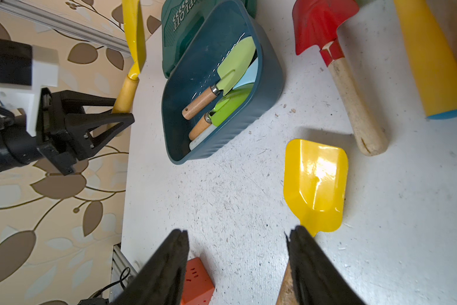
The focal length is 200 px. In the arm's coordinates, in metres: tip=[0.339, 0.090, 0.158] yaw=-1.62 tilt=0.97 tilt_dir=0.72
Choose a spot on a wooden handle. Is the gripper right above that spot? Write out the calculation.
Wooden handle: pixel (372, 141)
Where the gripper would land: (335, 203)
Offset right in the picture ≈ 0.036 m
Offset up in the picture ≈ 0.053 m
Picture right, in the arm's axes = (cos(yaw), sin(yaw)) = (cos(-1.62), sin(-1.62)) = (-0.049, -0.999)
Picture up, in the arm's axes = (-sin(yaw), cos(yaw)) = (0.999, -0.049)
Move = offset right · picture right + offset up · picture up = 0.036 · (-0.049, -0.999) + 0.053 · (0.999, -0.049) = (0.051, -0.039) m
New position = tip + move = (0.339, 0.090) + (0.051, -0.039) = (0.390, 0.051) m
Length of the move = √(0.051² + (-0.039)²) = 0.064 m
Lined up (within 0.02 m)? 0.064 ≥ 0.02, so no
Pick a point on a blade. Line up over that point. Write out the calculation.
Blade: pixel (325, 5)
Where the gripper would land: (335, 203)
Offset right in the picture ≈ 0.010 m, after correcting for the viewing angle (in raw pixels, the point is left of the landing spot)
Offset up in the picture ≈ 0.186 m
Picture right, in the arm's axes = (cos(yaw), sin(yaw)) = (cos(-1.62), sin(-1.62)) = (-0.049, -0.999)
Picture up, in the arm's axes = (-sin(yaw), cos(yaw)) = (0.999, -0.049)
Move = offset right · picture right + offset up · picture up = 0.010 · (-0.049, -0.999) + 0.186 · (0.999, -0.049) = (0.185, -0.019) m
New position = tip + move = (0.339, 0.090) + (0.185, -0.019) = (0.524, 0.071) m
Length of the move = √(0.185² + (-0.019)²) = 0.186 m
Lined up to begin with (within 0.02 m)? 0.186 ≥ 0.02, so no
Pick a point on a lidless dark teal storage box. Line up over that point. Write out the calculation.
Lidless dark teal storage box: pixel (230, 24)
Where the gripper would land: (335, 203)
Offset right in the picture ≈ -0.121 m
Offset up in the picture ≈ 0.225 m
Picture right, in the arm's axes = (cos(yaw), sin(yaw)) = (cos(-1.62), sin(-1.62)) = (-0.049, -0.999)
Picture up, in the arm's axes = (-sin(yaw), cos(yaw)) = (0.999, -0.049)
Move = offset right · picture right + offset up · picture up = -0.121 · (-0.049, -0.999) + 0.225 · (0.999, -0.049) = (0.231, 0.110) m
New position = tip + move = (0.339, 0.090) + (0.231, 0.110) = (0.570, 0.200) m
Length of the move = √(0.231² + 0.110²) = 0.256 m
Lined up to begin with (within 0.02 m)? 0.256 ≥ 0.02, so no
